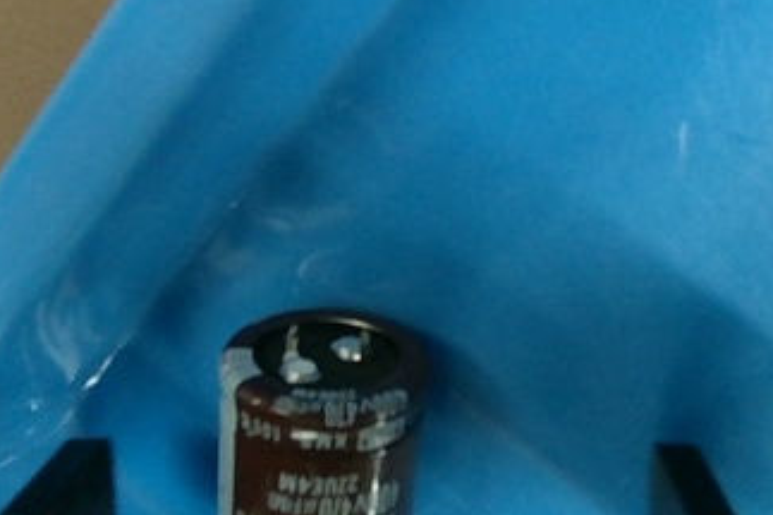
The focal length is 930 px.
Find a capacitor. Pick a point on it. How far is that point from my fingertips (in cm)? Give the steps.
Where the fingertips would meet: pixel (382, 495), depth ≈ 16.4 cm
Capacitor: pixel (319, 384), depth ≈ 12.7 cm
Forward = object depth − fingertip depth = 12.7 − 16.4 = -3.7 cm
Right of the fingertips ≈ -0.6 cm
Down from the fingertips ≈ -2.9 cm
Straight-line distance = √(forward² + right² + down²) = √((-3.7)² + (-0.6)² + (-2.9)²) = 4.7 cm
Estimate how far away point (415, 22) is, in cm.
13.3
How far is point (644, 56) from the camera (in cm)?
12.9
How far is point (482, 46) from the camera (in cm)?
13.2
